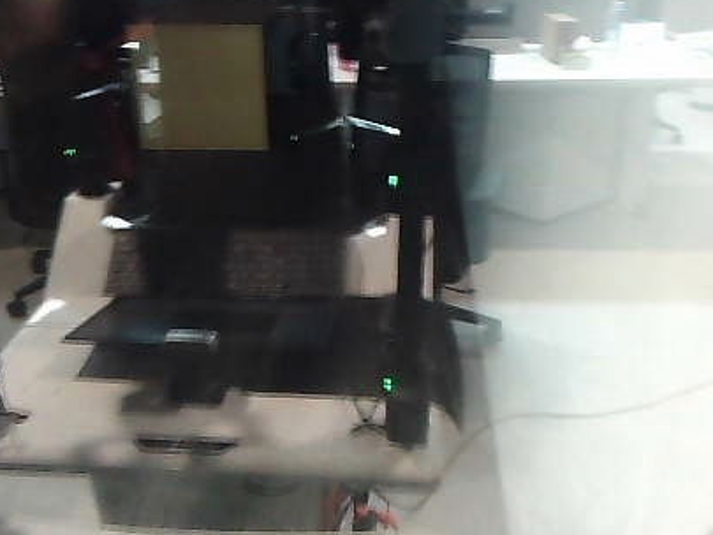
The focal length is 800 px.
- i need the depth for the spot at pixel column 273, row 520
Use centimeters. Answer in JSON.
- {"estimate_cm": 101.4}
- i need the depth for the spot at pixel column 308, row 442
Use centimeters. Answer in JSON.
- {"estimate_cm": 109.8}
- i need the depth for the spot at pixel column 270, row 476
Use centimeters. Answer in JSON.
- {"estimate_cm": 104.8}
- i need the depth for the spot at pixel column 396, row 403
Use centimeters. Answer in JSON.
- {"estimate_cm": 111.4}
- i need the depth for the spot at pixel column 421, row 500
Use centimeters. Answer in JSON.
- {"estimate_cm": 104.0}
